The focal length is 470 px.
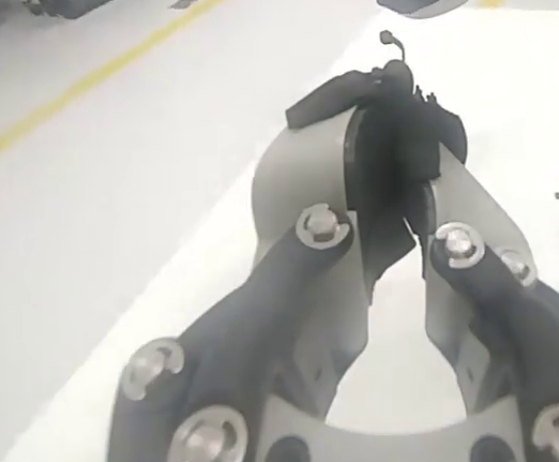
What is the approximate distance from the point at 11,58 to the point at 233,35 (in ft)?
3.642

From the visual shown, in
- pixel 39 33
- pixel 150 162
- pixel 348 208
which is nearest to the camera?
pixel 348 208

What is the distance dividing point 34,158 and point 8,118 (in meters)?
0.363

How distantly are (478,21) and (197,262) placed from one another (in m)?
0.463

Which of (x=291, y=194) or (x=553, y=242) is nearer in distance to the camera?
(x=291, y=194)

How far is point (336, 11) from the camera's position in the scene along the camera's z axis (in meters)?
2.093

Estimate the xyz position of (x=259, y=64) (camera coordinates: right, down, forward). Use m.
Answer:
(-0.073, -0.691, 1.940)

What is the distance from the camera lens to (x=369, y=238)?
0.118 m

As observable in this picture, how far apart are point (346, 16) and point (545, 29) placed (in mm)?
1685

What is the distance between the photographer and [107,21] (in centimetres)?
260.2

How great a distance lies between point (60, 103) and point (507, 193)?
2.093 metres

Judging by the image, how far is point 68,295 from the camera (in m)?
1.434

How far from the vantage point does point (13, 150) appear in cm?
198.1

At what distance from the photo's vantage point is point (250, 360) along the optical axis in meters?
0.079

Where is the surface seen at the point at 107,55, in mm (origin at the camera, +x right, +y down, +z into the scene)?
(-757, -835, 2333)

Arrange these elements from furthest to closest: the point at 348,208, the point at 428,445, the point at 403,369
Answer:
the point at 403,369 > the point at 348,208 > the point at 428,445

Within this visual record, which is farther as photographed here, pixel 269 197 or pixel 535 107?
pixel 535 107

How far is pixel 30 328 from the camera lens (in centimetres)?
140.2

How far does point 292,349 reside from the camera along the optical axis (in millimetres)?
85

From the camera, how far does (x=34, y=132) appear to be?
2031 millimetres

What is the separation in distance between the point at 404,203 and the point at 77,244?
1535 millimetres

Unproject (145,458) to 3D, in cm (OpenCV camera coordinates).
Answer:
(-1.5, 2.7, 7.7)

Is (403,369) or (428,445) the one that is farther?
(403,369)
